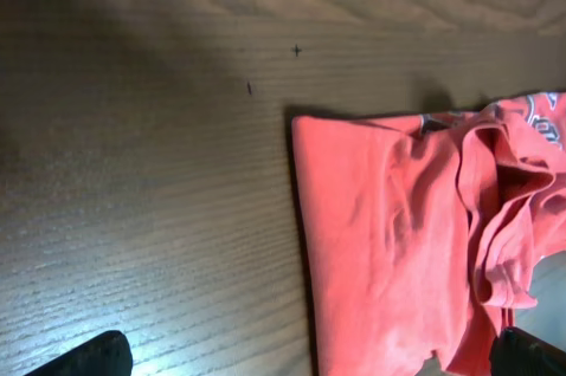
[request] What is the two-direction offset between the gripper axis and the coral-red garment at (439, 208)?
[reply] 8.1 centimetres to the right, then 3.2 centimetres down.
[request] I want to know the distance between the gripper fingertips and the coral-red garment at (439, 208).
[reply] 17.2 centimetres.
